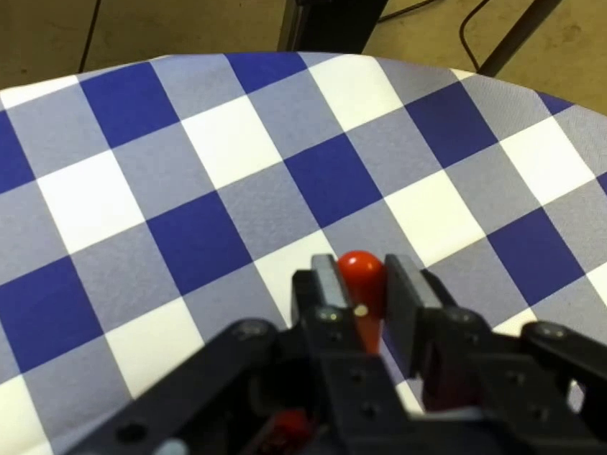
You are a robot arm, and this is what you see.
Prompt: Which is nearer to the camera, would you say: pixel (30, 190) or pixel (577, 24)? Use a full sentence.
Response: Between pixel (30, 190) and pixel (577, 24), the one more in the foreground is pixel (30, 190).

Prompt: Can you see whether pixel (563, 35) or pixel (142, 251) is farther from the camera? Use a full sentence.
Response: Given pixel (563, 35) and pixel (142, 251), the farther one from the lens is pixel (563, 35).

Prompt: please estimate depth for pixel (17, 318)
Use a full sentence.
Response: Pixel (17, 318) appears at a camera distance of 23.9 centimetres.

Prompt: Estimate the distance between the camera and pixel (152, 205). Use a full sentence.
Response: Pixel (152, 205) has a depth from the camera of 26.6 centimetres.

Prompt: what depth is pixel (68, 272) at
Use a full sentence.
Response: Judging by eye, pixel (68, 272) is 24.9 centimetres from the camera.

